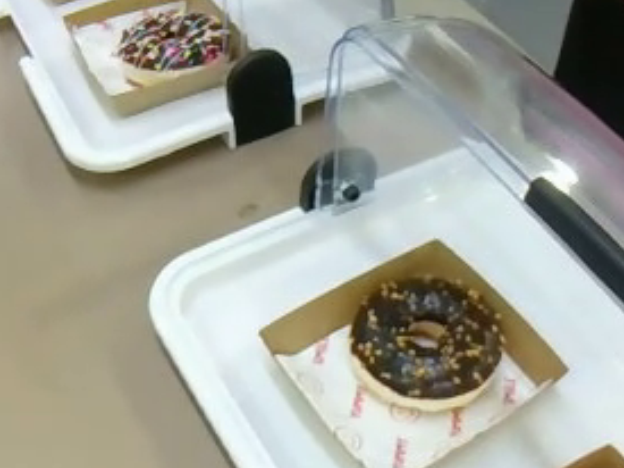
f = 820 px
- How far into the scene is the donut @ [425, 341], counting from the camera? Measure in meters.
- 0.50 meters
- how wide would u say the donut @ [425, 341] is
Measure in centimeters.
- 9 centimeters
